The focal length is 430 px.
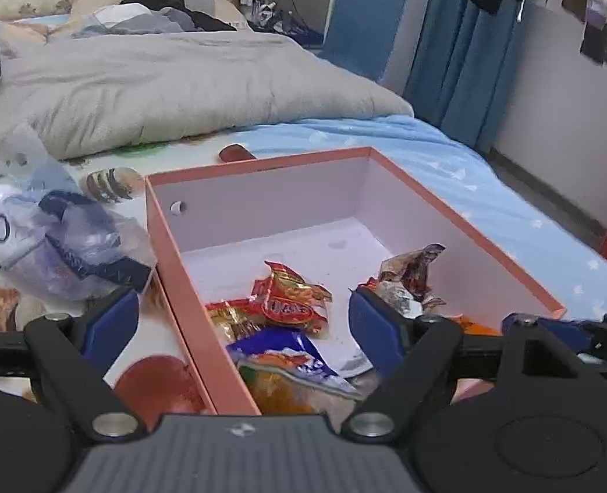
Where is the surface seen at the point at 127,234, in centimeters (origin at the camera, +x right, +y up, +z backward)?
(-17.6, 0.9, -41.2)

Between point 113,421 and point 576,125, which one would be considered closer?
point 113,421

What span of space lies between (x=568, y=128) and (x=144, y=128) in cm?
208.8

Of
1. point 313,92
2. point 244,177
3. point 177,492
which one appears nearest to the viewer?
point 177,492

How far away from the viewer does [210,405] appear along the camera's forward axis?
0.345 metres

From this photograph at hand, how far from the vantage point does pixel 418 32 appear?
7.250ft

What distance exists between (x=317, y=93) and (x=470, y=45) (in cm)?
164.2

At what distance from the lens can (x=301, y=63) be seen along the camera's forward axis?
3.164ft

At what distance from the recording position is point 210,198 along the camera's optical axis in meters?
0.486

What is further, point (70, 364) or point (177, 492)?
point (70, 364)

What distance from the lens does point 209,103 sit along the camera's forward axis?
727 mm

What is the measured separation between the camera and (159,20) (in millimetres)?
1080

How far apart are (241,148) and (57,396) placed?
694 mm

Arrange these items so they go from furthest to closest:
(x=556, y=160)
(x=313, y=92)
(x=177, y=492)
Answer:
(x=556, y=160) > (x=313, y=92) > (x=177, y=492)

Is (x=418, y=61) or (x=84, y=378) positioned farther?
(x=418, y=61)

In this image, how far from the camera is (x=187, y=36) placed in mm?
1032

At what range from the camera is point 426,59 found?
2.277 m

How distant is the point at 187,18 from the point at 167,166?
0.773m

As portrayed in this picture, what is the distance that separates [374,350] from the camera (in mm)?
126

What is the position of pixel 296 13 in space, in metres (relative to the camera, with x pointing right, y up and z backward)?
(-0.010, 1.126, -1.909)

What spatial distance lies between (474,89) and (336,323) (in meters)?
2.085

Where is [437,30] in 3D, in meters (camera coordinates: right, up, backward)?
(0.791, 1.179, -2.157)

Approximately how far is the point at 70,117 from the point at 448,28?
2.158m
